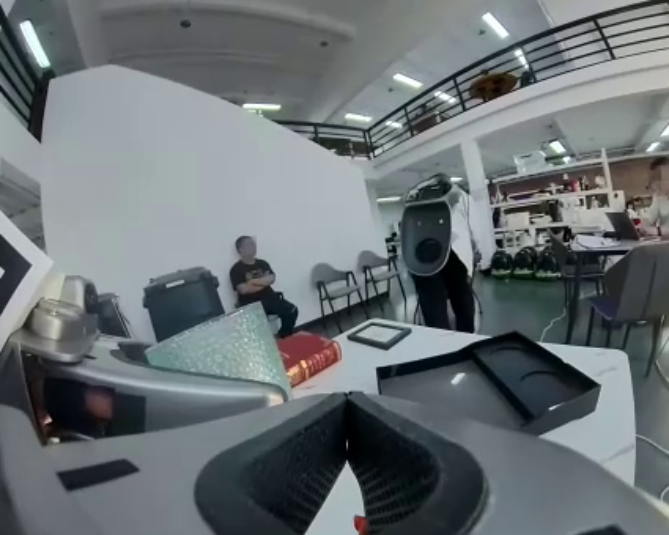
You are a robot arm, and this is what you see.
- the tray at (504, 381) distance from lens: 1.0 feet
